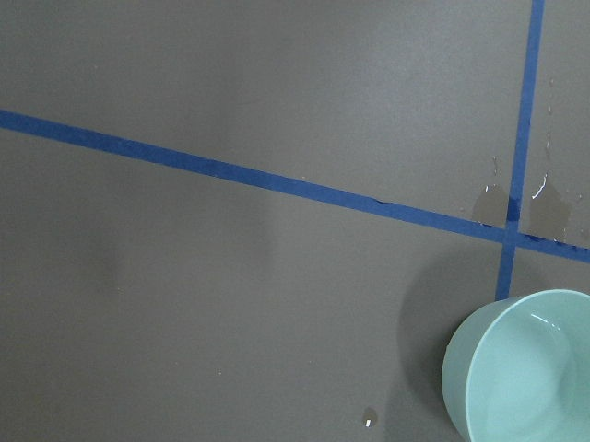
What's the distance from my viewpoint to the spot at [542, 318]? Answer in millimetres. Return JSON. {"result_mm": 269}
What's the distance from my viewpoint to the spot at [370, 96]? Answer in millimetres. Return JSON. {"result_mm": 266}
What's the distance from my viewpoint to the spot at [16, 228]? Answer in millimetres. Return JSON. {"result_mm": 224}
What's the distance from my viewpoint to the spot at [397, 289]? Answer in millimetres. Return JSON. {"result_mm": 260}
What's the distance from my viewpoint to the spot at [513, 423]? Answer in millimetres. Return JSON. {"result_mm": 262}
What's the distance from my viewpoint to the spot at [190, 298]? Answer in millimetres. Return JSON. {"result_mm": 238}
